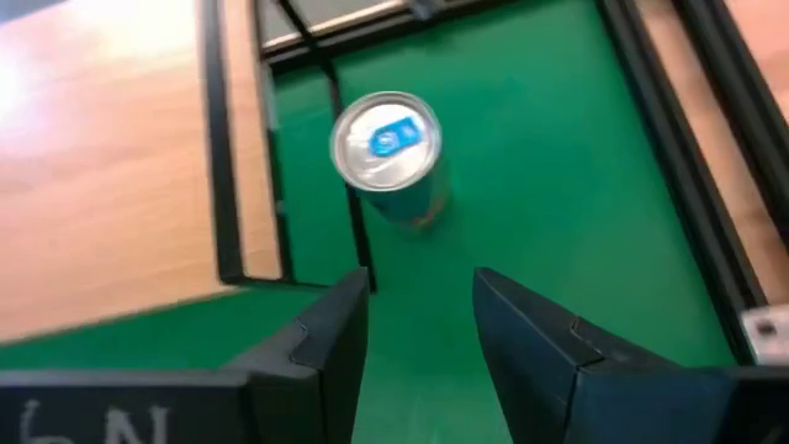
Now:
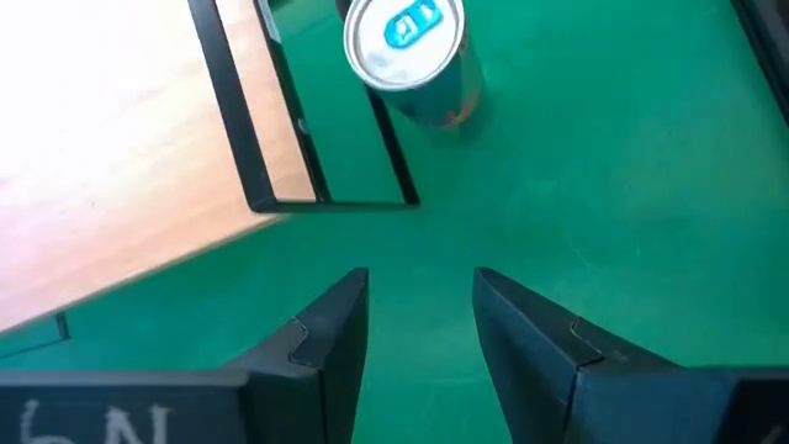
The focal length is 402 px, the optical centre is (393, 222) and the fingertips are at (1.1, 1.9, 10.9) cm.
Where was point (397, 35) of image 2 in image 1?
[378, 146]
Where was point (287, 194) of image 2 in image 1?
[254, 268]
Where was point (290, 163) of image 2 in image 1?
[262, 239]
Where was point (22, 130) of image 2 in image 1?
out of view
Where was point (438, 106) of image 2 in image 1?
[408, 208]
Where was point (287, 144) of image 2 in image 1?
[264, 222]
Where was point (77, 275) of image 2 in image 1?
[21, 311]
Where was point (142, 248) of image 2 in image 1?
[94, 296]
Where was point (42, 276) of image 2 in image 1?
out of view
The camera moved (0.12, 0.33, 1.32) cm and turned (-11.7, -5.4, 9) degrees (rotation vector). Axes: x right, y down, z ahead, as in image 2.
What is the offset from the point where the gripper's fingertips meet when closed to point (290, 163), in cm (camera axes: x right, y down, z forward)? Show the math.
Match in image 1: (262, 239)
Lens distortion: small, but the point shifts too little to triangulate reliably
Estimated depth ≈ 16.8 cm
Right of the camera = (x - centre x) · depth / focal length = (290 - 393) · 16.8 / 402 = -4.3 cm
Down from the camera = (y - centre y) · depth / focal length = (163 - 222) · 16.8 / 402 = -2.5 cm
Offset = (right, down, depth) - fingertips = (-4.3, -2.5, 16.8) - (1.1, 1.9, 10.9) = (-5.4, -4.4, 5.9) cm
Between the fingers? no
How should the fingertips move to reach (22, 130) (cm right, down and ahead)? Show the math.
Match in image 1: out of view, so can't triangulate
Estimated depth ≈ 21.8 cm
Right of the camera ≈ -20.4 cm
Down from the camera ≈ -5.1 cm
Offset = (right, down, depth) - fingertips = (-20.4, -5.1, 21.8) - (1.1, 1.9, 10.9) = (-21.5, -7.0, 10.9) cm
Between the fingers? no
